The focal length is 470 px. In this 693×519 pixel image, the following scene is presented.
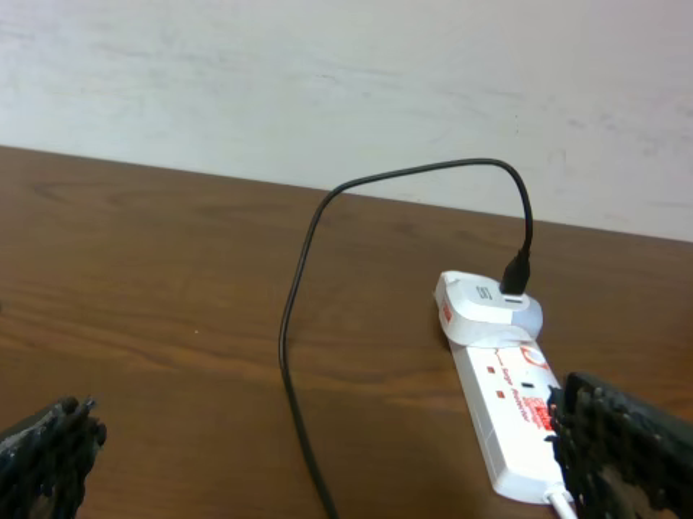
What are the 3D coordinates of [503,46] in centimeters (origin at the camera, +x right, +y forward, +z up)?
(17.5, 53.9, 23.9)

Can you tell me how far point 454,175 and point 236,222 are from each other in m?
0.290

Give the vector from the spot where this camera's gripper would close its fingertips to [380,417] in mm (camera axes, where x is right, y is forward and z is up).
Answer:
(30, 218, -70)

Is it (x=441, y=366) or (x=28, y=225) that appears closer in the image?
(x=441, y=366)

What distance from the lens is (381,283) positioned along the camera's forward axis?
17.75 inches

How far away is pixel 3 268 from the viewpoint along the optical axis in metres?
0.374

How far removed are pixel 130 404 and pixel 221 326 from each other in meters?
0.094

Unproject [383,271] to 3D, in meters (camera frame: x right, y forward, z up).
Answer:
(0.035, 0.469, -0.012)

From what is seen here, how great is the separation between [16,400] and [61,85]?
1.424ft

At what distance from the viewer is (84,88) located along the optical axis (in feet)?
1.797

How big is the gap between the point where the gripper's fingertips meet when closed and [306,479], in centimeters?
19.3

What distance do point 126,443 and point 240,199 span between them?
0.345 m

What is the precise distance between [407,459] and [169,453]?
14.1 centimetres

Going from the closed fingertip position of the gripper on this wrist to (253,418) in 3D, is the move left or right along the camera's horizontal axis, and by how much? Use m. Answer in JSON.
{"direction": "left", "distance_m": 0.051}

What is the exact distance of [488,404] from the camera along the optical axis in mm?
306

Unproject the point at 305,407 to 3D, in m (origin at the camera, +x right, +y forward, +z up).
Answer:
(-0.028, 0.308, -0.098)

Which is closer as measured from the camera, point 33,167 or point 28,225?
point 28,225

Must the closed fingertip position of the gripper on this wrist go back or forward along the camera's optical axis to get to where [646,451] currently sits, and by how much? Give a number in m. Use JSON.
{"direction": "back", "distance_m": 0.023}

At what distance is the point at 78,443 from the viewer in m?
0.091

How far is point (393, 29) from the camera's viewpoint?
20.69 inches

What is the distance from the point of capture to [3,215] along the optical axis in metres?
0.444

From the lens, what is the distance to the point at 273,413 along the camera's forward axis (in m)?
0.299

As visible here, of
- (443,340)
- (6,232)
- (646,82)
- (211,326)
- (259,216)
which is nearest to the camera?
(211,326)

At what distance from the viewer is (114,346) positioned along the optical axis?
32.3 centimetres

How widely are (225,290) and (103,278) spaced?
0.106 meters

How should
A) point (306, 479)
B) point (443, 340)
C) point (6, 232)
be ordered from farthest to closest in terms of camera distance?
point (6, 232)
point (443, 340)
point (306, 479)

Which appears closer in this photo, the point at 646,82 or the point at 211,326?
the point at 211,326
